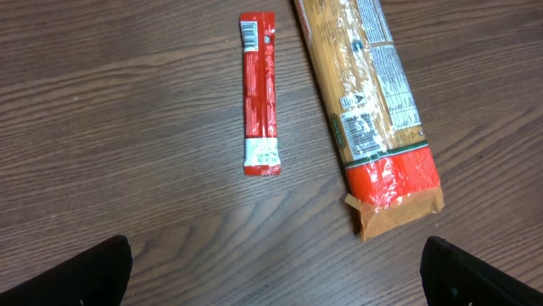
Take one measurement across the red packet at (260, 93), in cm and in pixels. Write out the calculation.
Actual size ≈ 2.8 cm
Opposite edges: (245, 94), (275, 93)
Apparent size = √((275 − 245)² + (94 − 93)²) = 30 px
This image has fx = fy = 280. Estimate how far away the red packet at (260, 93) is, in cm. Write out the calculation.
Depth = focal length × actual size / apparent size = 280 × 2.8 / 30 = 26.1 cm
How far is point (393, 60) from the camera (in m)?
0.254
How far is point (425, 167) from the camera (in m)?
0.248
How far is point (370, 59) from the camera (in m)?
0.249
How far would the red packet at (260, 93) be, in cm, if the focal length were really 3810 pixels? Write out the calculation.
Depth = focal length × actual size / apparent size = 3810 × 2.8 / 30 = 355.6 cm
